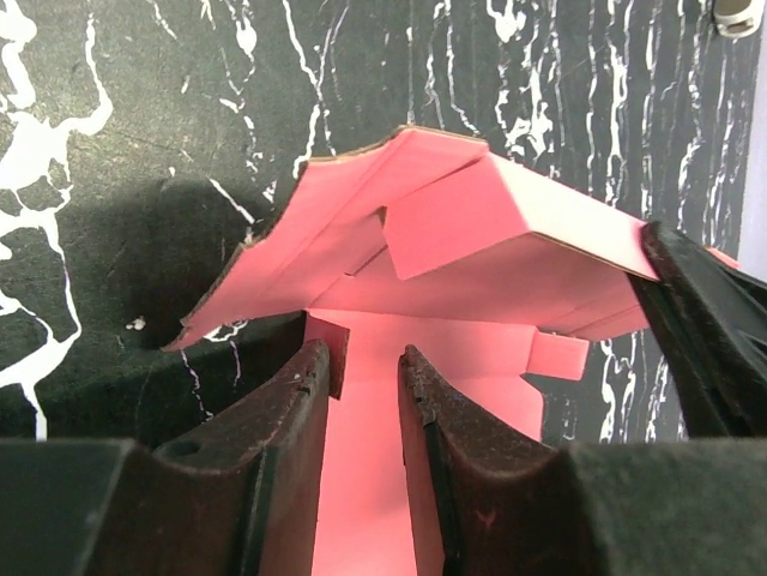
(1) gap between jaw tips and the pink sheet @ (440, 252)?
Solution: 5.0 centimeters
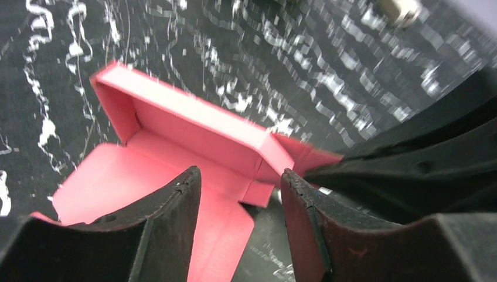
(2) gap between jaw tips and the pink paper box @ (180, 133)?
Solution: 8.6 centimeters
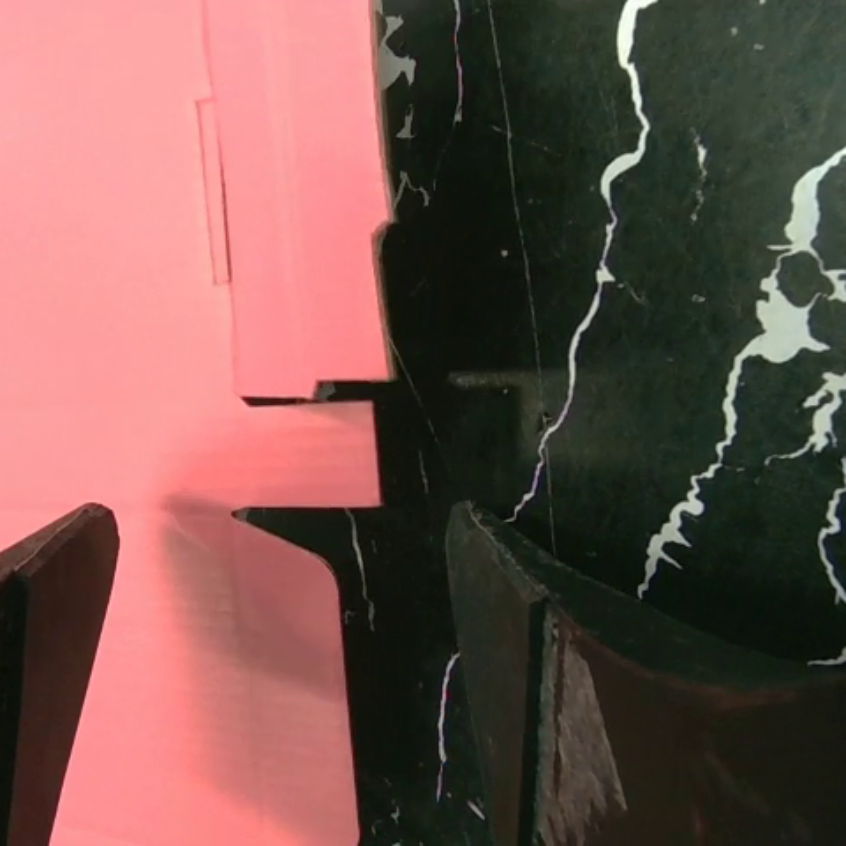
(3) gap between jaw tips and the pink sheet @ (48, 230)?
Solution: 8.1 centimeters
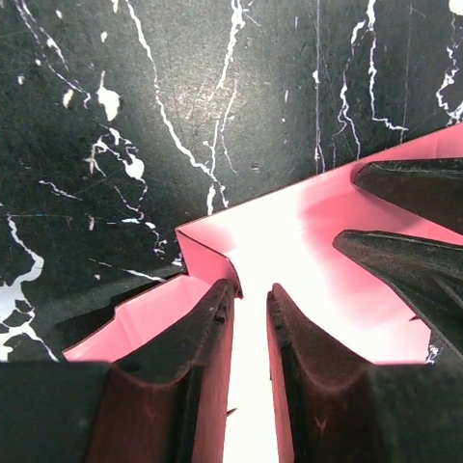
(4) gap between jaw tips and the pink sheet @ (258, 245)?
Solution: 2.6 centimeters
